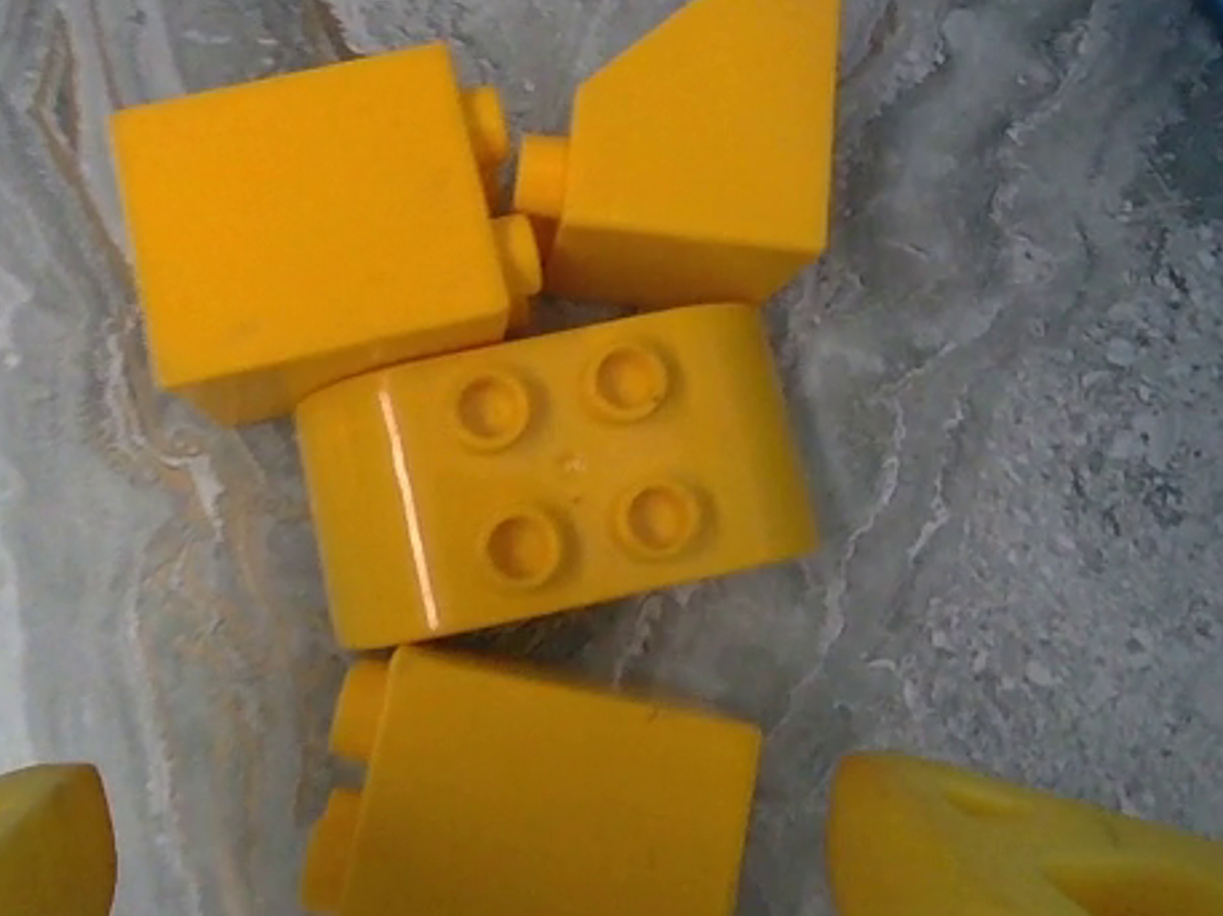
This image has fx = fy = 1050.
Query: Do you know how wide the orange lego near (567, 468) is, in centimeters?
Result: 3.1
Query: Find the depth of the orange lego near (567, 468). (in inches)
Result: 4.7
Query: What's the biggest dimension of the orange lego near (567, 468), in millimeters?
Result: 59
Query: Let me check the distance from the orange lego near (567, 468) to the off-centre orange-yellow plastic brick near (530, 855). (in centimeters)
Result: 4.2
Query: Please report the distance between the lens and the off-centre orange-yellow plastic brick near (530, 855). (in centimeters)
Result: 10.3
